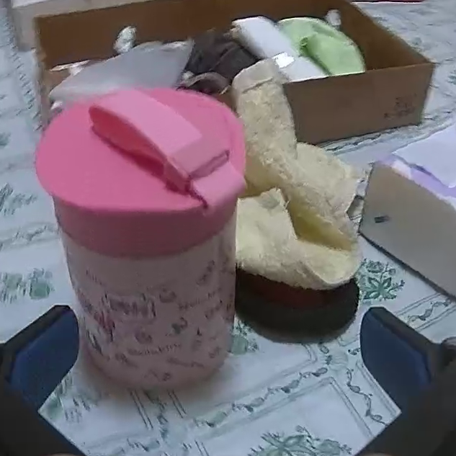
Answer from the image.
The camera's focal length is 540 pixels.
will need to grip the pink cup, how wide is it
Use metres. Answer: roughly 0.074 m
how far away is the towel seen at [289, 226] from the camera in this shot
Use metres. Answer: Its depth is about 0.312 m.
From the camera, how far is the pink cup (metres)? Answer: Estimated at 0.208 m.
